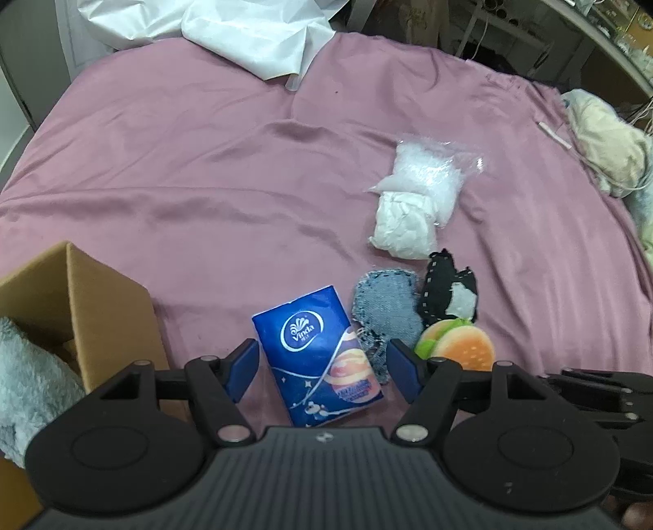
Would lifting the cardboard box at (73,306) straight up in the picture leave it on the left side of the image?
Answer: yes
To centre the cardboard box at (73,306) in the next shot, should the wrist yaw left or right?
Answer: left
